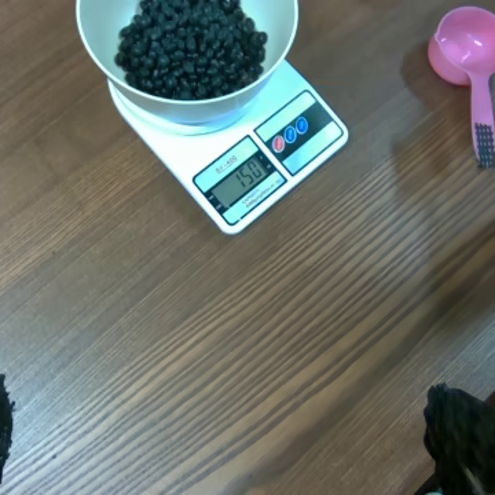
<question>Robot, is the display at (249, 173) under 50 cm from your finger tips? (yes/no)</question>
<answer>yes</answer>
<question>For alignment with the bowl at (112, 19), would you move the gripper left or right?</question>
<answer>left</answer>
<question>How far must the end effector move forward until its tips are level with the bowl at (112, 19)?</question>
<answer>around 0.350 m</answer>
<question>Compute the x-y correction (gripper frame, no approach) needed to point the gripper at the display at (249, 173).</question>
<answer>0.018 m to the right; 0.043 m down</answer>
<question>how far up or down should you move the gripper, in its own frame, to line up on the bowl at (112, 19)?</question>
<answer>0.081 m up</answer>
